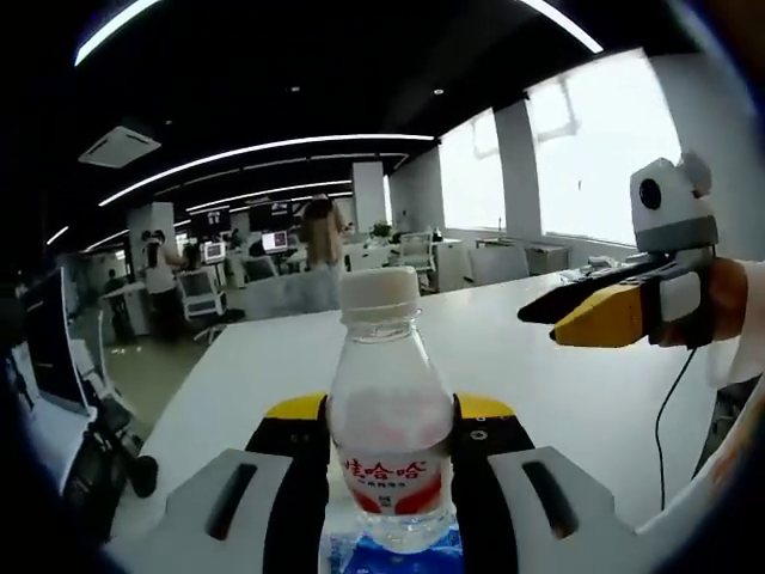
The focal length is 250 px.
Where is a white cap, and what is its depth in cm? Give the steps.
Position in the image: (375, 295)
Edges: (376, 269), (382, 321)
Size in pixels = √((382 − 376)² + (321 − 269)²) = 52 px
Physical size ≈ 1.8 cm
Distance = focal length × physical size / size in pixels = 250 × 1.8 / 52 = 8.7 cm
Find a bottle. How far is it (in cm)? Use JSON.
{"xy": [391, 405], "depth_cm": 8.0}
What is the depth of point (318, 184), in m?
5.554
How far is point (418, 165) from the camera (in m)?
5.198
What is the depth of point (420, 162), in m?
5.132
